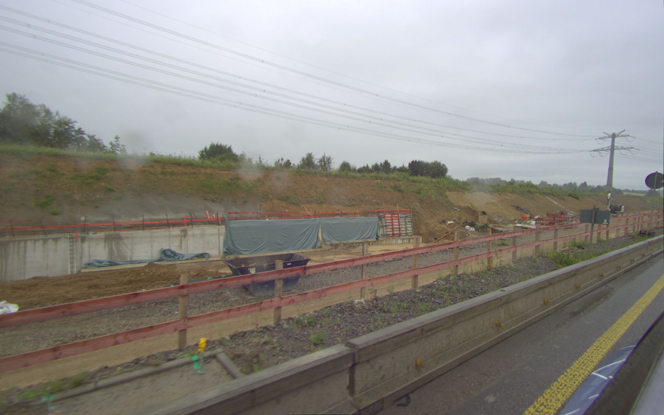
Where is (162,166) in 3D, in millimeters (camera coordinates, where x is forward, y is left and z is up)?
(34080, 16371, 3505)

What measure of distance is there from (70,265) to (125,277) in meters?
6.94

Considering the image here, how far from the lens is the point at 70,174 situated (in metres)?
28.8

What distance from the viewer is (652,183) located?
16.0 metres

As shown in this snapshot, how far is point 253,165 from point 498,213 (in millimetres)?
43854

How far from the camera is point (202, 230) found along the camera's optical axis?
28374mm

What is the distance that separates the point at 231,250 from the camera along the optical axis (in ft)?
96.8

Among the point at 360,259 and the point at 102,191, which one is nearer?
the point at 360,259

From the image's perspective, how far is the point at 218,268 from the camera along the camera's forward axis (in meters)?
23.2

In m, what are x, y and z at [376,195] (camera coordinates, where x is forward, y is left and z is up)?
(48.40, -6.85, 1.09)

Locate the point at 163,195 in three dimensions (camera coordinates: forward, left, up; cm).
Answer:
(3099, 1482, 68)

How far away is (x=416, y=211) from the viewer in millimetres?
49195

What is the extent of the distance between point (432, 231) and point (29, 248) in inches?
1633

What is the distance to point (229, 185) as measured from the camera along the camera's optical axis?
35.9 m

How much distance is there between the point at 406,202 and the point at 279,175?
65.1 ft

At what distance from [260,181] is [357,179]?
16.9 m

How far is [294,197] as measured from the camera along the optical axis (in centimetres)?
3889

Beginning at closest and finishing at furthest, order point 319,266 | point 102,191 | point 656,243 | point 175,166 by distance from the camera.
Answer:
point 656,243 < point 319,266 < point 102,191 < point 175,166

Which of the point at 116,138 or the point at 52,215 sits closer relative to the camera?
the point at 52,215

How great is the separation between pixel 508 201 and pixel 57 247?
237ft

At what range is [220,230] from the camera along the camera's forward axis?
1153 inches

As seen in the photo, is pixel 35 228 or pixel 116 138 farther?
pixel 116 138

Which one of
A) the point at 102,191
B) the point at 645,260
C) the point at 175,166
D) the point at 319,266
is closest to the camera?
the point at 645,260
